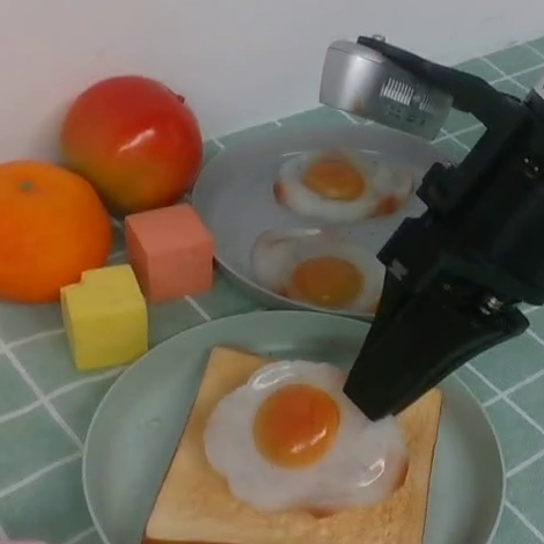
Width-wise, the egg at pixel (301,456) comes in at 64 millimeters.
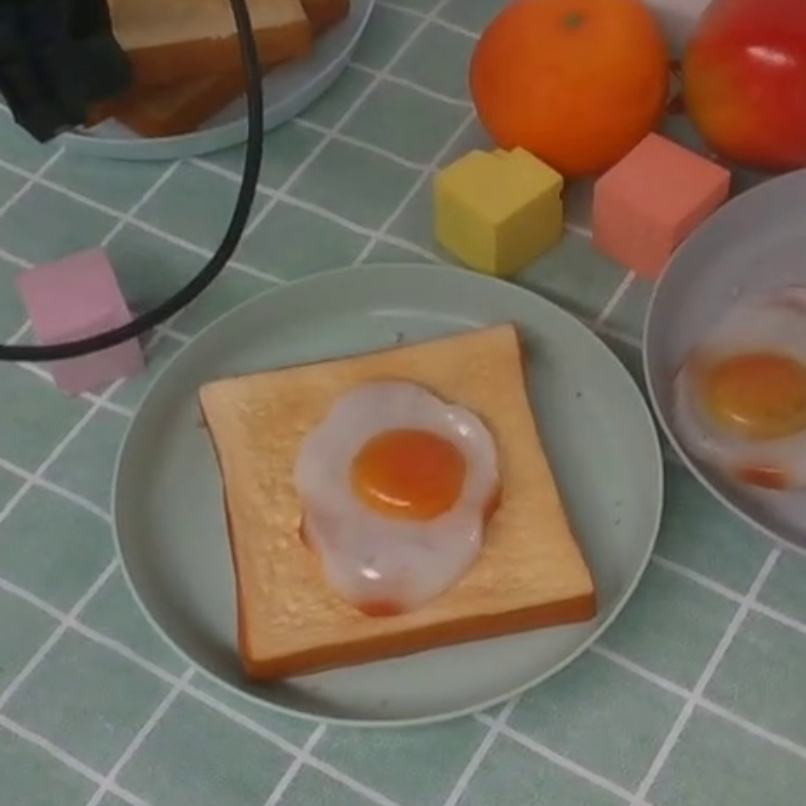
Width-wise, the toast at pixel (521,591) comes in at 110 millimeters.
